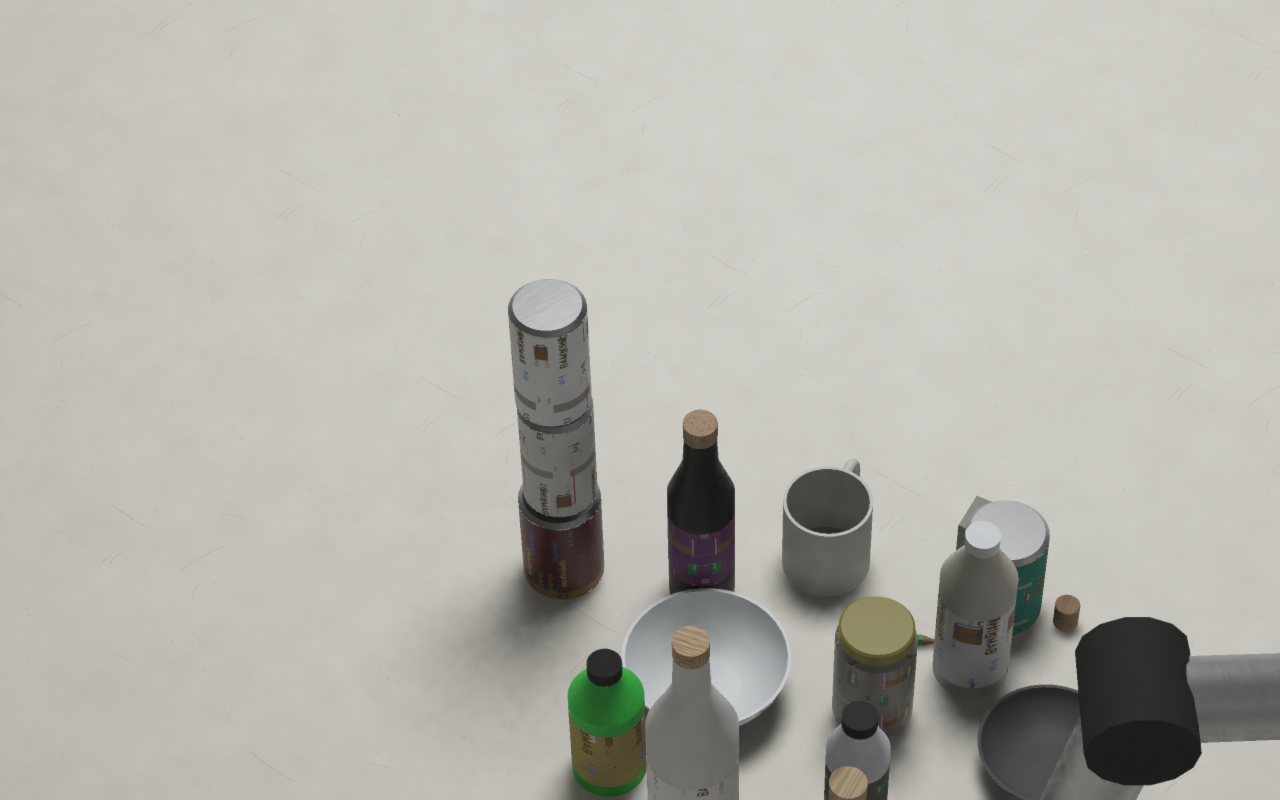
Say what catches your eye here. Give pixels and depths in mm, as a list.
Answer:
- can [559,465]: 2731 mm

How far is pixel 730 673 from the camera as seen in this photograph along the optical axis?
2.806m

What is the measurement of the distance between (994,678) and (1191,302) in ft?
1.693

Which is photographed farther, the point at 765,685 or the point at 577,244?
the point at 577,244

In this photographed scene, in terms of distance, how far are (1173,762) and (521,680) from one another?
0.756 m

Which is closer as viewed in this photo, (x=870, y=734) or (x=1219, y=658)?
(x=1219, y=658)

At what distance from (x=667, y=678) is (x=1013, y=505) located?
34.2 cm

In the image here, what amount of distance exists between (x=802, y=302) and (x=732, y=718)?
66.7cm

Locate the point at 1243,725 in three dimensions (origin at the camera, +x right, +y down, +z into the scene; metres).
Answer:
(0.429, 0.232, 2.247)

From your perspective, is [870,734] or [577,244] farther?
[577,244]

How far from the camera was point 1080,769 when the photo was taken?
7.490 feet

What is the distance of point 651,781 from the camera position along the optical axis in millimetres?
2581

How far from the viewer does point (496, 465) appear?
297.3 centimetres

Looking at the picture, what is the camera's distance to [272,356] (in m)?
3.069

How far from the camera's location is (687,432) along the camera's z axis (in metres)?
2.693

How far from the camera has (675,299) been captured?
3.106m

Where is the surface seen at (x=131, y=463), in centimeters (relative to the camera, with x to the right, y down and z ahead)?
(-48.1, 6.0, 298.4)

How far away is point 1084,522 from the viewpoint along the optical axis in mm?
2914
